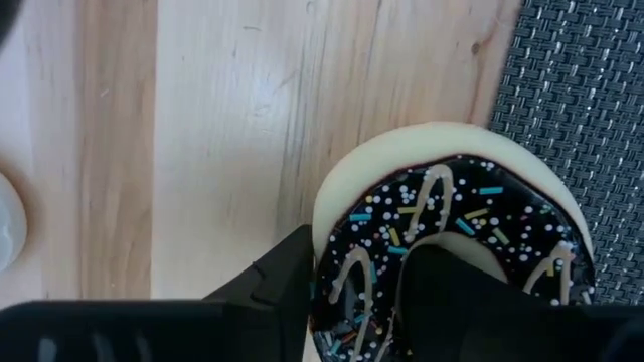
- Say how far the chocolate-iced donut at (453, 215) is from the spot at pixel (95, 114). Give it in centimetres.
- roughly 12 cm
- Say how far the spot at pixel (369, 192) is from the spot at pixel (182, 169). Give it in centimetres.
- roughly 7 cm
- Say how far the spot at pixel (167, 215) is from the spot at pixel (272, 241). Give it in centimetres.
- roughly 4 cm
